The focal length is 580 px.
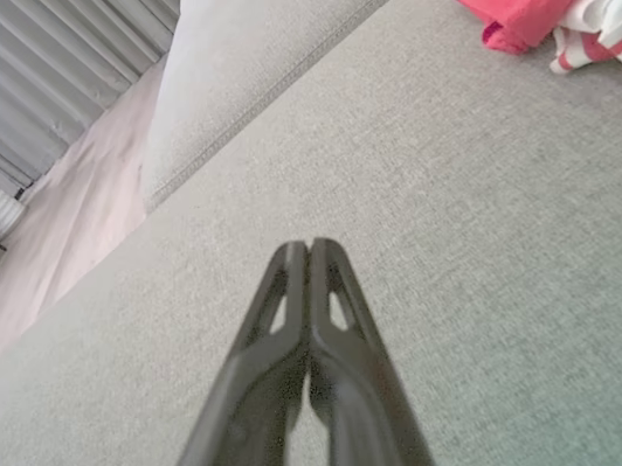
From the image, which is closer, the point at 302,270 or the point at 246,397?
the point at 246,397

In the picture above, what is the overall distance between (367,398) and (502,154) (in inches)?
6.66

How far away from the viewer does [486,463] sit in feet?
0.52

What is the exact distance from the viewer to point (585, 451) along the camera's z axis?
0.14m

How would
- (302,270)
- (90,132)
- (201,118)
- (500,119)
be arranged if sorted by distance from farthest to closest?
(90,132)
(201,118)
(500,119)
(302,270)

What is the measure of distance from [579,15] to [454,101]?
7.3cm

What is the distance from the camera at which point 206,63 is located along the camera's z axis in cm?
74.7

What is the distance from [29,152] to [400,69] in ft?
13.41

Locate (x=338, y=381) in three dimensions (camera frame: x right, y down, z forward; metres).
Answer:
(0.003, 0.019, 0.073)

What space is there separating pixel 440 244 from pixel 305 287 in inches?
5.06

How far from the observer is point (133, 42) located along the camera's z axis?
3.60 meters

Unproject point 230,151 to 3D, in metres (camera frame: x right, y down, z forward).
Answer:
(-0.061, -0.062, 0.433)

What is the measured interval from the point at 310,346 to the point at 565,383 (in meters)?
0.10

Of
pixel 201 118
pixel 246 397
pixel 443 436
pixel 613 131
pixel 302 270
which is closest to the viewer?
pixel 246 397

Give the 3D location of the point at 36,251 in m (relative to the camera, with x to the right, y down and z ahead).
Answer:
(-1.189, 0.080, 2.474)

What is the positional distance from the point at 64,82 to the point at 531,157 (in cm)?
396.5

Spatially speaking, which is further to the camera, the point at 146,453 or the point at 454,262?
the point at 146,453

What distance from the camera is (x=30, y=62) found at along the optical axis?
3.58 m

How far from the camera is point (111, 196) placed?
2.21 metres

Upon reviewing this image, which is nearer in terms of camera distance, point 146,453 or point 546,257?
point 546,257

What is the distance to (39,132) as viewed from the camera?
3812 mm

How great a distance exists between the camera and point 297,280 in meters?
0.09

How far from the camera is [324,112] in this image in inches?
13.63
